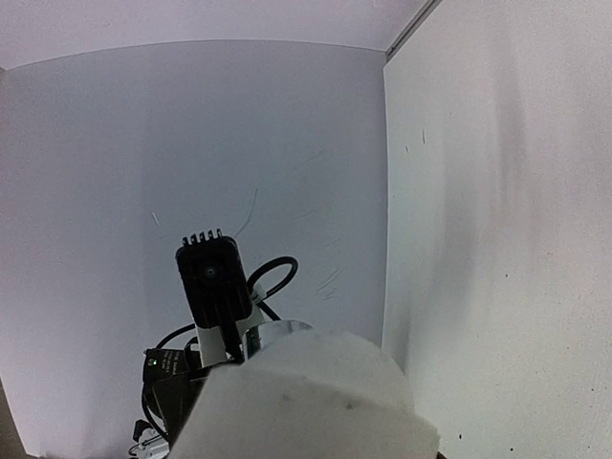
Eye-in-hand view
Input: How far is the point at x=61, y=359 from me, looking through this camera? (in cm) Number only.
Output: 58.7
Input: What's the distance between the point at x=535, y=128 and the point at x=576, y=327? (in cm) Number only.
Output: 17.8
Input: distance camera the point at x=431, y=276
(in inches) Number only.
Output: 17.8
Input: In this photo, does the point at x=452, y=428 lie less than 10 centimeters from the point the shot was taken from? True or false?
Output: false
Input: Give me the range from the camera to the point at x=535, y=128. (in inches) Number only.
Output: 9.5
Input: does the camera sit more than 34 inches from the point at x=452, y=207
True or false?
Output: false
